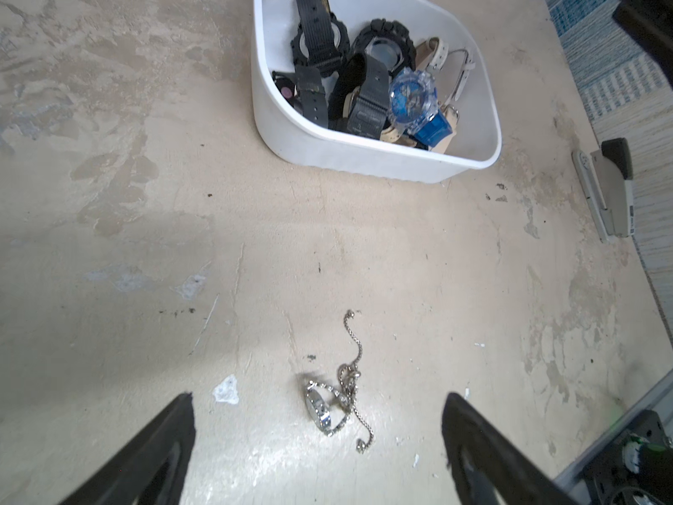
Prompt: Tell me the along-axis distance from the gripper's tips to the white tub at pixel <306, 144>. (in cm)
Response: Around 14.7 centimetres.

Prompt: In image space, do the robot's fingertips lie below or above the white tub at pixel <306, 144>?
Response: Below.

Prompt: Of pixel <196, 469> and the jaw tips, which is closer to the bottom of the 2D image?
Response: Pixel <196, 469>.

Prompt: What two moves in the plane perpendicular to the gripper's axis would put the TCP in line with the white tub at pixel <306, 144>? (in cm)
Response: Left: 0.9 centimetres / up: 5.7 centimetres.

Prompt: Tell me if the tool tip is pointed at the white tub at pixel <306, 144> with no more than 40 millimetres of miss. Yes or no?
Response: No.

